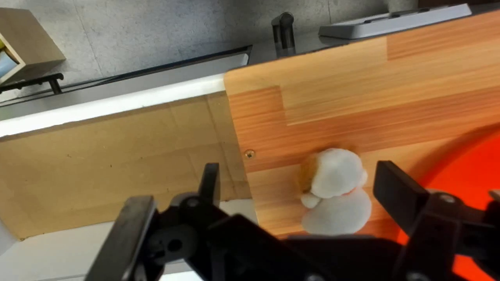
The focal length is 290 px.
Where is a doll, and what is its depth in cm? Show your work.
Location: (339, 173)
Edges: (302, 192), (363, 190)
Size in the image = √((363 − 302)² + (192 − 190)²) = 61 px
Real size ≈ 4.4 cm
Distance from the camera = focal length × real size / size in the image = 290 × 4.4 / 61 = 20.9 cm
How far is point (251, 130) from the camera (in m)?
0.207
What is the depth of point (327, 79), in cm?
19.1
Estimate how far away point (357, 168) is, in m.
0.197
